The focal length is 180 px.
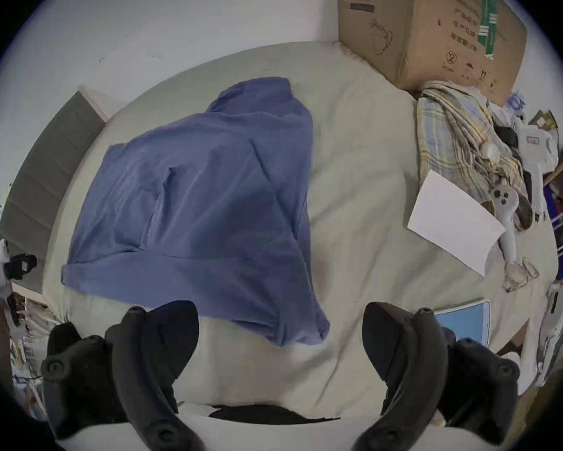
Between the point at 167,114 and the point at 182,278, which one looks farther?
the point at 167,114

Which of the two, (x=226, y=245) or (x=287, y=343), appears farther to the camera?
(x=226, y=245)

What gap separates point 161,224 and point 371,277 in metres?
0.295

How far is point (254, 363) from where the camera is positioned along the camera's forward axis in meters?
0.160

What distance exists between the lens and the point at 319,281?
0.185m

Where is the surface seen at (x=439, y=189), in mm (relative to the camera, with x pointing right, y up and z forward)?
(198, 44, 168)

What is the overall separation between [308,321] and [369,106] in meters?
0.382

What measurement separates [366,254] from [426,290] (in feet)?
0.295

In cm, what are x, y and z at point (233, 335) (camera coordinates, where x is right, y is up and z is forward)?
(-5.3, -12.2, 17.5)

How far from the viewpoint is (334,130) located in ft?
0.863

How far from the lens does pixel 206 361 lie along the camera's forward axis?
16.4 centimetres

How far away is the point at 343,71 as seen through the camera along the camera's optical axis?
35.9cm

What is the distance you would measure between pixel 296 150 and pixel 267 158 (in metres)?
0.044

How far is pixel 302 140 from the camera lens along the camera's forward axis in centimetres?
25.1

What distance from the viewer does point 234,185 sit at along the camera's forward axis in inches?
9.14

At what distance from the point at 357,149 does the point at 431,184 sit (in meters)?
0.120

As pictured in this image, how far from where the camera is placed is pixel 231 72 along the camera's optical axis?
17.58 inches

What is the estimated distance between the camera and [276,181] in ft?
0.759

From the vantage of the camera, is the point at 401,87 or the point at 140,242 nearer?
the point at 140,242

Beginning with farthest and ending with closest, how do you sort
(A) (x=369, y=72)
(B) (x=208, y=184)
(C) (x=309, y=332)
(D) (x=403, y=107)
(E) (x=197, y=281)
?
(A) (x=369, y=72) > (D) (x=403, y=107) > (B) (x=208, y=184) > (E) (x=197, y=281) > (C) (x=309, y=332)

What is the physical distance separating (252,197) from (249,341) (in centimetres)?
17.0

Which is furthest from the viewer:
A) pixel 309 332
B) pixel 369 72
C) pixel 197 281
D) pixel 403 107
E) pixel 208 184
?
pixel 369 72

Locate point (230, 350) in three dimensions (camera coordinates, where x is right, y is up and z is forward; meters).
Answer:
(-0.057, -0.140, 0.168)
